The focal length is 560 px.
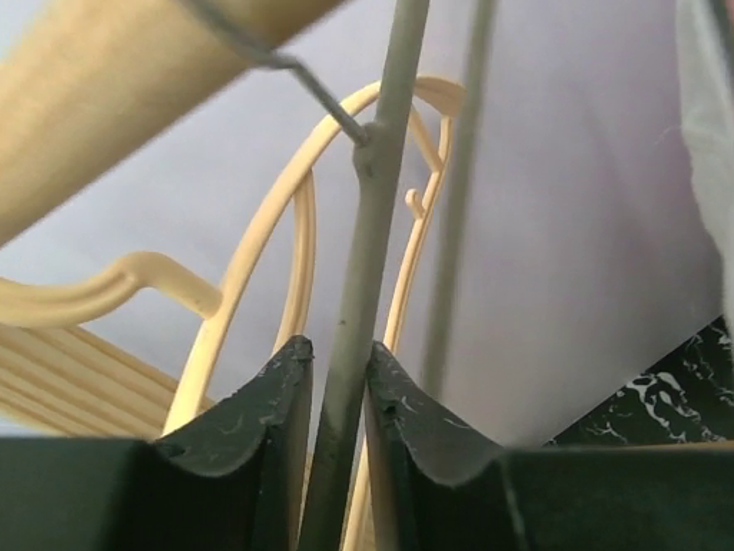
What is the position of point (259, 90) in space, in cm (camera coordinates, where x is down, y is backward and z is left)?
(-10.3, -31.0, 6.0)

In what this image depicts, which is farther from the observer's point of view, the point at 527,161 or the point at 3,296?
the point at 527,161

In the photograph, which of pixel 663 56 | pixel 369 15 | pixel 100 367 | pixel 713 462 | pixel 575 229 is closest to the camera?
pixel 713 462

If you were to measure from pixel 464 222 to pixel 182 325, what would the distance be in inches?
8.43

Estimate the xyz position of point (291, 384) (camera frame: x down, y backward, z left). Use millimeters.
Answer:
(21, -107, 15)

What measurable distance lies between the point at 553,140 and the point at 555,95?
3.3cm

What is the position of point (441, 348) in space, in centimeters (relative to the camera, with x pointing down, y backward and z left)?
(6.2, -48.0, -6.3)

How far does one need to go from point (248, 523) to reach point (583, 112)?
15.67 inches

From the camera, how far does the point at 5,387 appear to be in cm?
22.0

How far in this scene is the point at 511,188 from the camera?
0.410 meters

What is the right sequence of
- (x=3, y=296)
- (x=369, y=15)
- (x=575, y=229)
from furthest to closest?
1. (x=575, y=229)
2. (x=369, y=15)
3. (x=3, y=296)

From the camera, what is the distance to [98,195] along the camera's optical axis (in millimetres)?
312

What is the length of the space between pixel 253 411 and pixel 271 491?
0.057 feet

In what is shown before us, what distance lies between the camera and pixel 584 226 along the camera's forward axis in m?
0.454

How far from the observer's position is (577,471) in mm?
34

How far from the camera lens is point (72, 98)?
3.61 inches

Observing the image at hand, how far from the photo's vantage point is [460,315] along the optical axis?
465 millimetres

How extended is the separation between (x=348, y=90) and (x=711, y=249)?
1.269ft

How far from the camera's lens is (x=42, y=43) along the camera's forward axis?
0.295 ft

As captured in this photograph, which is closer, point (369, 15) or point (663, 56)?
point (369, 15)

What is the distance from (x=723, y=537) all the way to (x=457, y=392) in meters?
0.501

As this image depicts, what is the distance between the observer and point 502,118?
376 millimetres

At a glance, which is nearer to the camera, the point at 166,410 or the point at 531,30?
the point at 166,410
